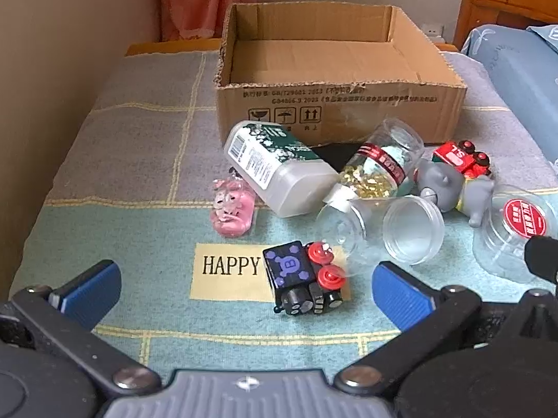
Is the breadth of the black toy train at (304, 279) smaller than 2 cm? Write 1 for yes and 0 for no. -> 0
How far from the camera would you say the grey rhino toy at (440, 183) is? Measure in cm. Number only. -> 29
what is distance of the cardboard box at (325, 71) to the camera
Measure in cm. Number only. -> 48
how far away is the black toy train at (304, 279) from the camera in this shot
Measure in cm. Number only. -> 25
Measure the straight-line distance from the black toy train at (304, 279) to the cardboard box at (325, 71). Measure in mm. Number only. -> 307
